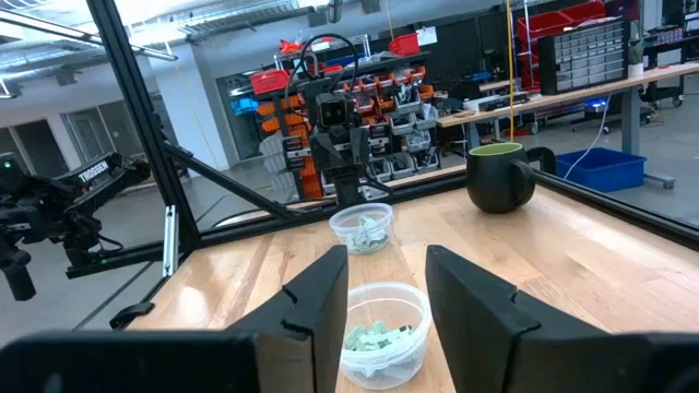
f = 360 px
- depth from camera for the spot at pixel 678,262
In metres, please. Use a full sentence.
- Looking through the camera, the spot at pixel 678,262 is about 0.376 metres away.
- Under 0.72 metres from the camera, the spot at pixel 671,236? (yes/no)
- yes
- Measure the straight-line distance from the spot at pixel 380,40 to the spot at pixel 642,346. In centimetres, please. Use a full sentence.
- The segment joining the spot at pixel 380,40 and the spot at pixel 642,346 has a length of 504.0 centimetres.
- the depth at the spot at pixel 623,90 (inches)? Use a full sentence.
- The spot at pixel 623,90 has a depth from the camera of 91.5 inches.
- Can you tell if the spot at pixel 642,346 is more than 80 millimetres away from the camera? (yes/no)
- no
